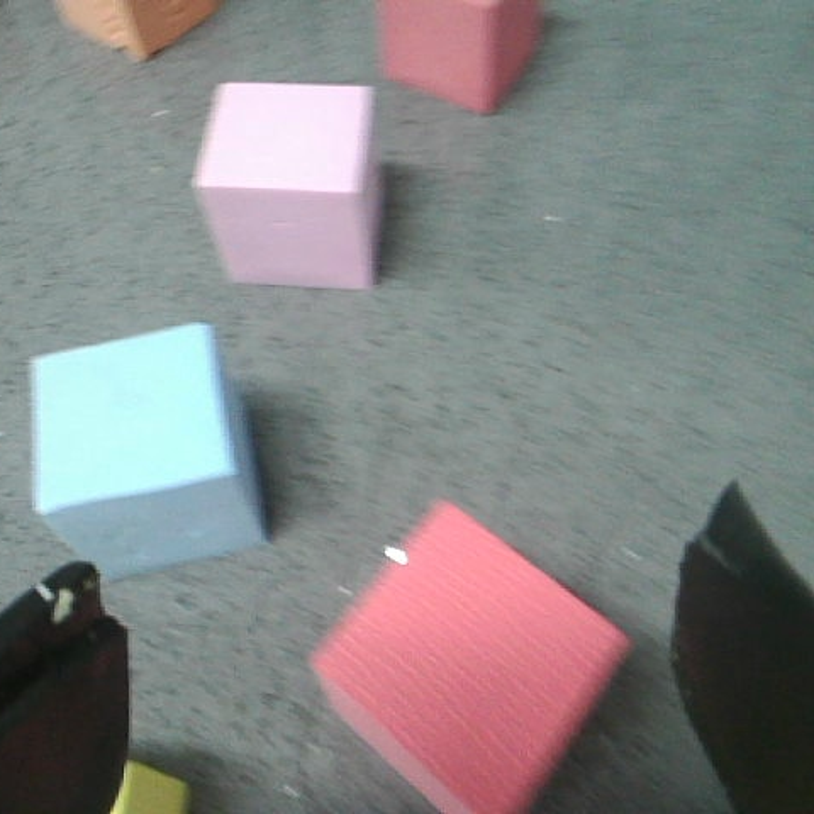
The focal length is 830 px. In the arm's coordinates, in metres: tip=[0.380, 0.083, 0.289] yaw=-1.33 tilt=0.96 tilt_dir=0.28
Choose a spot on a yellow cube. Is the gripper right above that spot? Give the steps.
Yellow cube: pixel (156, 787)
Where the gripper would land: (423, 769)
Gap right in the picture ~ -0.074 m
Gap up in the picture ~ 0.001 m
Picture right, in the arm's axes = (cos(yaw), sin(yaw)) = (cos(-1.33), sin(-1.33)) = (0.238, -0.971)
Picture up, in the arm's axes = (-sin(yaw), cos(yaw)) = (0.971, 0.238)
Move = gap right * picture right + gap up * picture up = -0.074 * (0.238, -0.971) + 0.001 * (0.971, 0.238) = (-0.017, 0.072) m
Goal = tip + move = (0.380, 0.083) + (-0.017, 0.072) = (0.363, 0.155) m
Distance to move = sqrt((-0.017)**2 + 0.072**2) = 0.074 m
Lined up (within 0.02 m)? 0.074 >= 0.02, so no
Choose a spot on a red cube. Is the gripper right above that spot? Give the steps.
Red cube: pixel (462, 51)
Where the gripper would land: (423, 769)
Gap right in the picture ~ 0.030 m
Gap up in the picture ~ 0.317 m
Picture right, in the arm's axes = (cos(yaw), sin(yaw)) = (cos(-1.33), sin(-1.33)) = (0.238, -0.971)
Picture up, in the arm's axes = (-sin(yaw), cos(yaw)) = (0.971, 0.238)
Move = gap right * picture right + gap up * picture up = 0.030 * (0.238, -0.971) + 0.317 * (0.971, 0.238) = (0.315, 0.046) m
Goal = tip + move = (0.380, 0.083) + (0.315, 0.046) = (0.695, 0.129) m
Distance to move = sqrt(0.315**2 + 0.046**2) = 0.318 m
Lined up (within 0.02 m)? 0.318 >= 0.02, so no
